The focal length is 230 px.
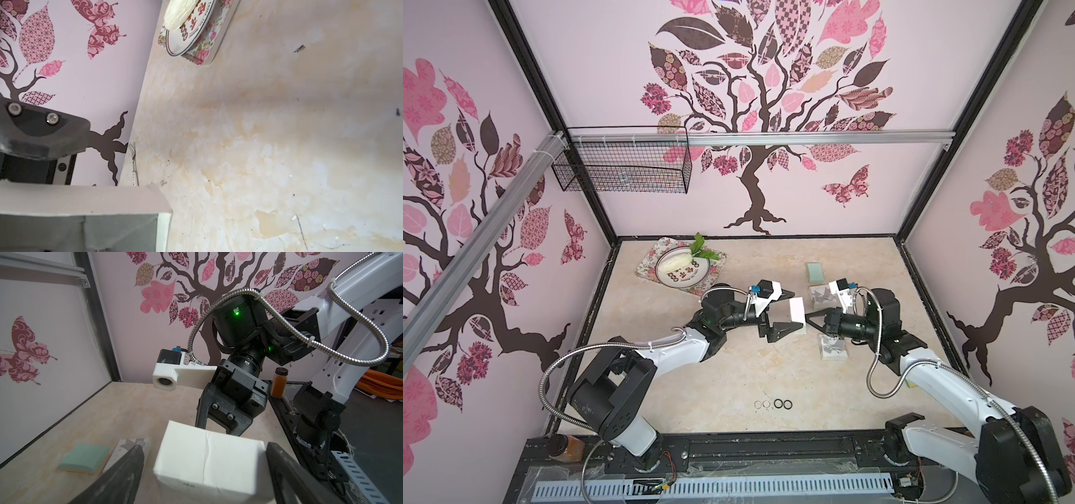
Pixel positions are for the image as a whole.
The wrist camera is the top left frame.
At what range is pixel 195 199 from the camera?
38.8 cm

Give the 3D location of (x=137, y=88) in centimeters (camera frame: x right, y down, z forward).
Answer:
(-22.7, -12.0, 79.0)

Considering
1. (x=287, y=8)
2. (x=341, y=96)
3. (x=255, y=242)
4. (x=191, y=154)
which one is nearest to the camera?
(x=341, y=96)

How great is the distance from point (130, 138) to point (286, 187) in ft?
1.820

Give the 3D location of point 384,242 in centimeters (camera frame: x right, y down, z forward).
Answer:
(13.7, 8.4, 19.6)

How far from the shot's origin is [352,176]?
0.739 ft

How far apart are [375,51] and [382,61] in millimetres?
12

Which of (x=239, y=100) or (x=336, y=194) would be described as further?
(x=239, y=100)

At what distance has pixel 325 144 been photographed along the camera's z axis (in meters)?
0.250

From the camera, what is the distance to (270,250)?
0.861 feet

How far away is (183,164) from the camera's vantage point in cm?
44.3

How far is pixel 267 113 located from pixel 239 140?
0.053 meters

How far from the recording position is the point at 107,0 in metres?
0.711

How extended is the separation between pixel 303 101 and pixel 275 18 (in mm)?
128

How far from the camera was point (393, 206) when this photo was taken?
0.199 metres

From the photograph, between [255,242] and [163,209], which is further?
[255,242]

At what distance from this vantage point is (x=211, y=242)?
335mm
